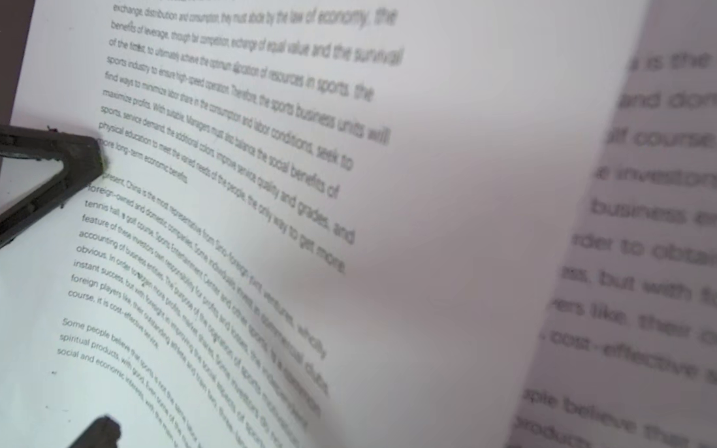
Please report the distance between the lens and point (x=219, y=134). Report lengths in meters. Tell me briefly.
Point (x=219, y=134) appears at a camera distance of 0.126 meters.
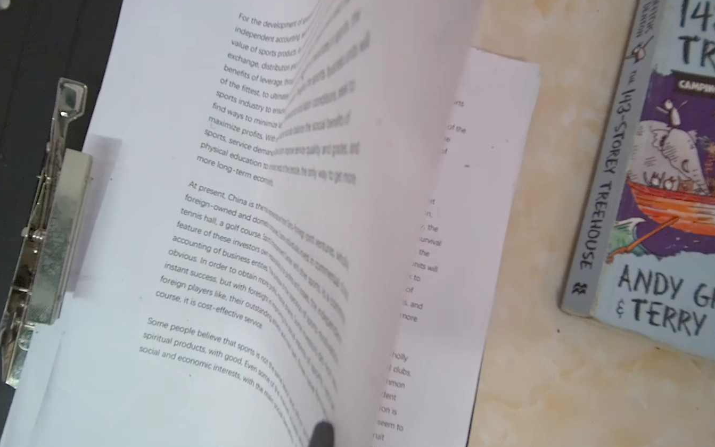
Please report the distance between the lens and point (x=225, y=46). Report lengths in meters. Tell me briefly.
Point (x=225, y=46) appears at a camera distance of 0.178 meters.
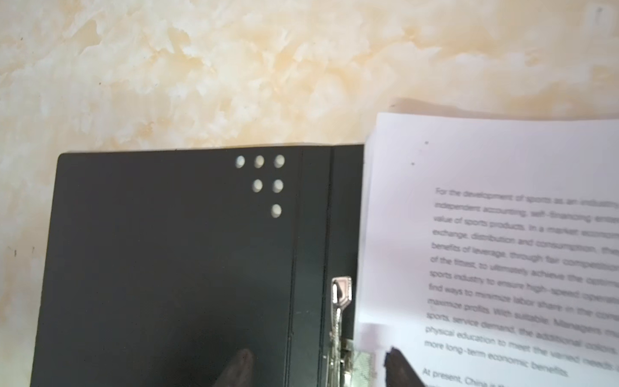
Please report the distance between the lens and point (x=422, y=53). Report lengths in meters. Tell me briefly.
Point (x=422, y=53) appears at a camera distance of 0.164 meters.
